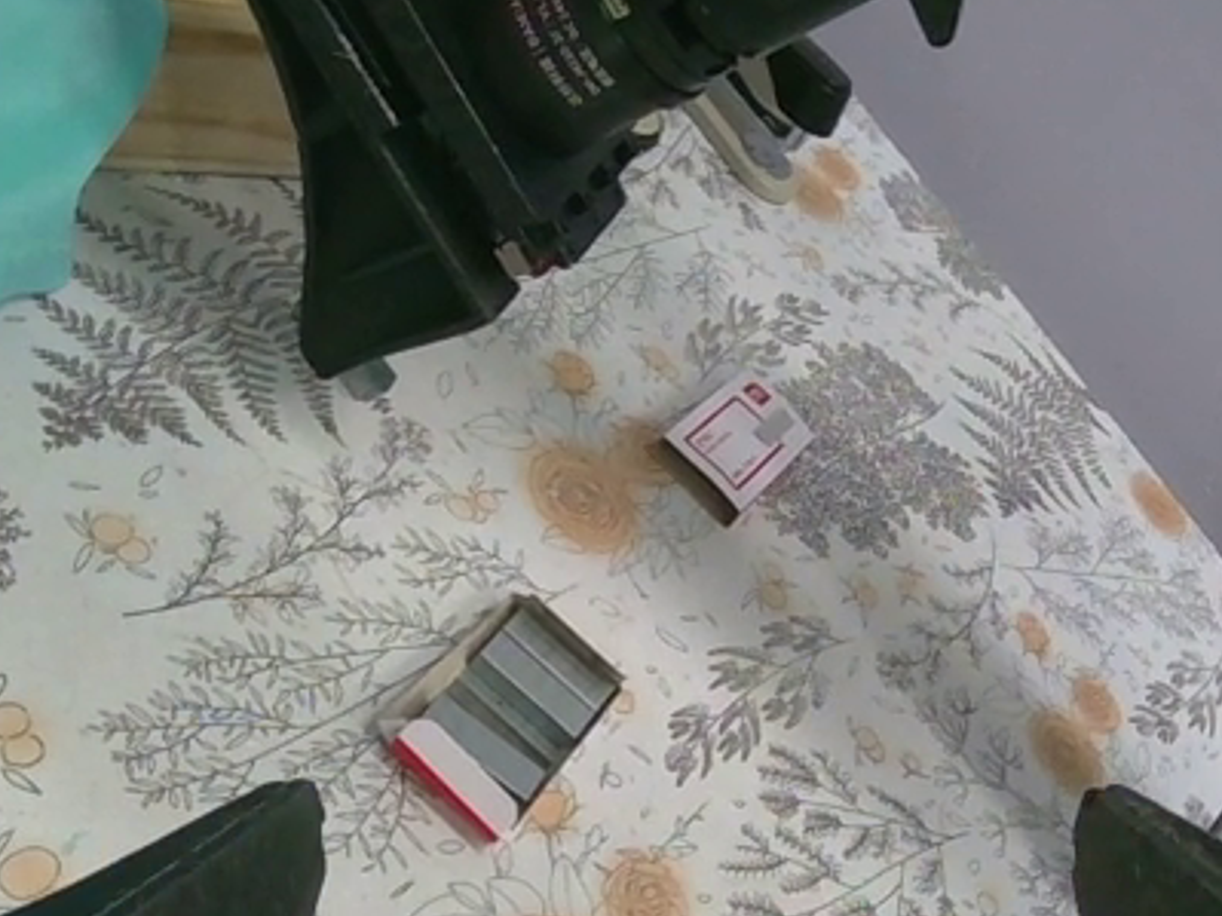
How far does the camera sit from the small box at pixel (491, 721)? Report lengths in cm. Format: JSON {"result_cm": 36.4}
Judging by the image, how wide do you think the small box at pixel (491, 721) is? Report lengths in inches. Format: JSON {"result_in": 1.8}
